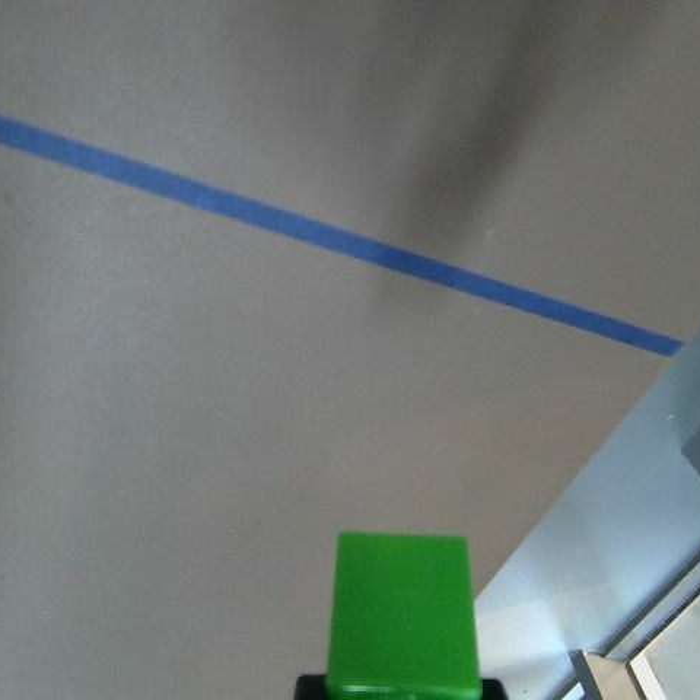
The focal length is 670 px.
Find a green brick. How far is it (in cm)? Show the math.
Position in the image: (403, 638)
Edge pixels: (333, 616), (473, 616)
Apparent size = 473 − 333 = 140 px
True size ≈ 3.0 cm
Distance = focal length × true size / apparent size = 670 × 3.0 / 140 = 14.4 cm
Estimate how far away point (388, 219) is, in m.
0.275
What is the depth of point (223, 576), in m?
0.392
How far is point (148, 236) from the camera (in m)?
0.266
